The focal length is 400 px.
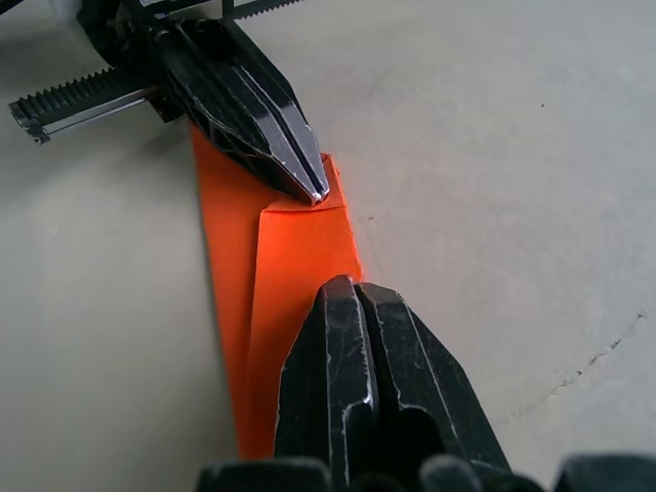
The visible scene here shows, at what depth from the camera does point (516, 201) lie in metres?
0.13

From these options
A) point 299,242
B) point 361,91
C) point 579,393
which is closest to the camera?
point 579,393

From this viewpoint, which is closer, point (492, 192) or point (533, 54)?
point (492, 192)

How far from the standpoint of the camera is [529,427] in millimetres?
91

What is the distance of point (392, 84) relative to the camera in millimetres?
166

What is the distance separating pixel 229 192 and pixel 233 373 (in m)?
0.06

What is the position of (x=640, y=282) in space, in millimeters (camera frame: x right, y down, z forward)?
(85, 11, 108)

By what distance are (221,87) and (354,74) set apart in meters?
0.07

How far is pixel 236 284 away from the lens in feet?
0.38

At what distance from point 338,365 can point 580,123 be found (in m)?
0.14

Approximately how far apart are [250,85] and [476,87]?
91mm

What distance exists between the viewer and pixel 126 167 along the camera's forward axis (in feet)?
0.50

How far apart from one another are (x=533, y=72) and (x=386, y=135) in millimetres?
72

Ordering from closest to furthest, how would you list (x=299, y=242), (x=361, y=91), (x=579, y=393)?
(x=579, y=393)
(x=299, y=242)
(x=361, y=91)

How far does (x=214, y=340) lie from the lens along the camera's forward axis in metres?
0.11

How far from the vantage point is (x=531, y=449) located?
89mm

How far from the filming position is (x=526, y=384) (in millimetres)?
97

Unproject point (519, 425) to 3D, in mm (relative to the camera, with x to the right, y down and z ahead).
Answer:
(44, 42, 92)

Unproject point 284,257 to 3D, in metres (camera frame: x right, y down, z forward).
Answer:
(-0.012, 0.004, 0.114)

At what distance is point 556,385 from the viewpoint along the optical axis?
0.314ft

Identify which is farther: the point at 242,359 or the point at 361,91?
the point at 361,91

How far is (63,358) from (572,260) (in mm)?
145

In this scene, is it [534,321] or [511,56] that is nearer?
[534,321]
